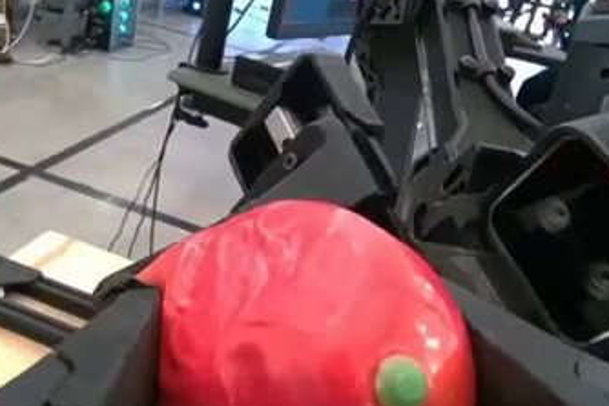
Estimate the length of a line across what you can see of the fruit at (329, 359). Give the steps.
Real size: about 4.5 cm
Endpoints: (157, 359), (471, 359)
Size in pixels = 471 - 157 = 314 px
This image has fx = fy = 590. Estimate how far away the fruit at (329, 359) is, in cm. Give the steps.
Depth = focal length * real size / size in pixels = 590 * 4.5 / 314 = 8.5 cm
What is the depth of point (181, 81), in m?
1.029
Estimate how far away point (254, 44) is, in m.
1.058
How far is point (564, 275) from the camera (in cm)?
15.3
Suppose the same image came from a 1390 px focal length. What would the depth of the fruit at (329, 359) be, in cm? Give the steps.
Depth = focal length * real size / size in pixels = 1390 * 4.5 / 314 = 19.9 cm
